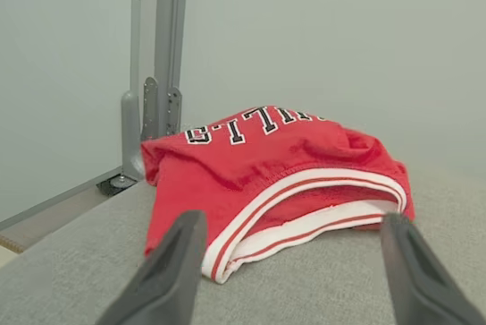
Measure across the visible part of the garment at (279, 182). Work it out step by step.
Physical span ≈ 19.9 cm
Edge pixels: (150, 223), (384, 149)
Span in pixels = √((384 - 150)² + (223 - 149)²) = 245 px
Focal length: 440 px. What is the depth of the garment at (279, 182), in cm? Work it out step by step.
Depth = focal length · physical span / span in pixels = 440 · 19.9 / 245 = 35.7 cm
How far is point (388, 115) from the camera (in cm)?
84.9
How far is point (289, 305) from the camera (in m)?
0.286
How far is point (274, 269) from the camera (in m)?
0.311
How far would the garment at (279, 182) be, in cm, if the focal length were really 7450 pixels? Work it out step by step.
Depth = focal length · physical span / span in pixels = 7450 · 19.9 / 245 = 605.1 cm
